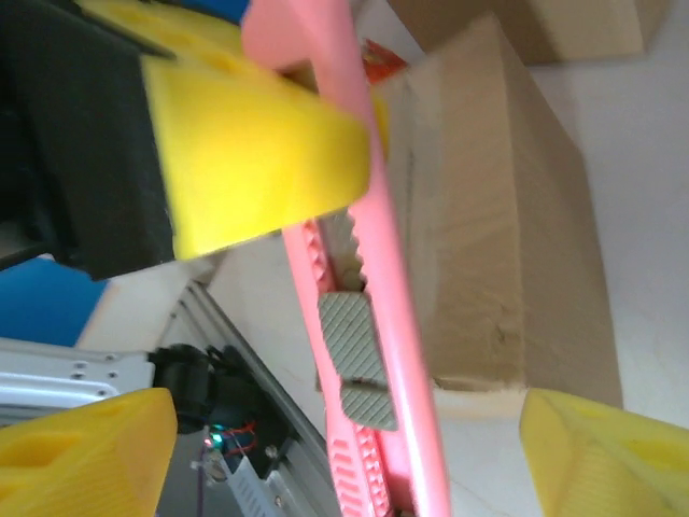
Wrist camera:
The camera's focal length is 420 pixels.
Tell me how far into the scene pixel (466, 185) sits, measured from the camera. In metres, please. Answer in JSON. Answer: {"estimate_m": 0.235}
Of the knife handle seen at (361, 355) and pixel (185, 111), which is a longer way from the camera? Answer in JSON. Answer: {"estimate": "knife handle seen at (361, 355)"}
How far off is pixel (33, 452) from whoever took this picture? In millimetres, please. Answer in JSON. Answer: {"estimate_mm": 73}
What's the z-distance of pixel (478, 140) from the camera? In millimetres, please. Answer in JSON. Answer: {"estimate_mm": 241}
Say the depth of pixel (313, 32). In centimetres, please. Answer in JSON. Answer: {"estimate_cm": 7.6}
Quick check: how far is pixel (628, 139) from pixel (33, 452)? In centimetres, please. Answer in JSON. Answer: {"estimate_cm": 42.1}
